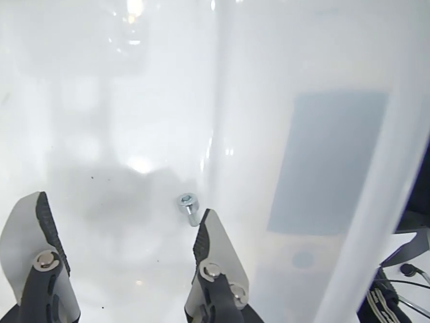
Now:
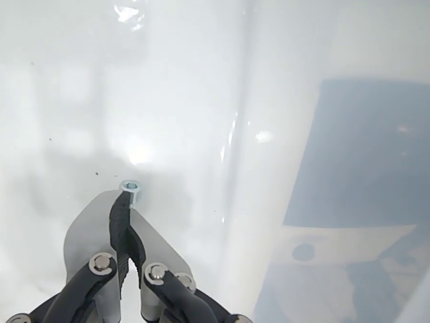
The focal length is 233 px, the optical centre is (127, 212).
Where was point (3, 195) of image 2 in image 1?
[14, 196]
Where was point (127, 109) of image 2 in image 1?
[127, 119]
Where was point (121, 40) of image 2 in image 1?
[122, 61]
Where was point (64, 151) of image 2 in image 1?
[71, 157]
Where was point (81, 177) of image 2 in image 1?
[86, 180]
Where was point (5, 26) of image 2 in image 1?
[22, 48]
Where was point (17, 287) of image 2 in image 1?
hidden
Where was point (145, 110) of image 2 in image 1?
[143, 121]
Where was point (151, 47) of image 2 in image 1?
[149, 67]
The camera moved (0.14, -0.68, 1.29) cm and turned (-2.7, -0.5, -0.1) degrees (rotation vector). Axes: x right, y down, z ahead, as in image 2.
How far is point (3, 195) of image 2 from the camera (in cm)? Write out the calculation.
Match in image 1: (14, 196)
Lens distortion: small
With the camera's turn undone = (14, 196) rotated by (2.7, 0.5, 0.1) degrees = (16, 185)
Disparity in x = 16 - 3 = 13 px
Pixels from centre = 16 - 127 = -111 px
Depth = (focal length * move right - pixels from centre * move ahead) / disparity = (233 * 0.14 - (-111) * 1.29) / 13 = (32.62 - (-143.19)) / 13 = 175.81 / 13 = 13.5 cm
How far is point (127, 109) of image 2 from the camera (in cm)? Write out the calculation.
Match in image 1: (127, 119)
Lens distortion: small
With the camera's turn undone = (127, 119) rotated by (2.7, 0.5, 0.1) degrees = (129, 106)
Disparity in y = 106 - 109 = -3 px, too small to triangulate
Estimated depth ≈ 11.0 cm
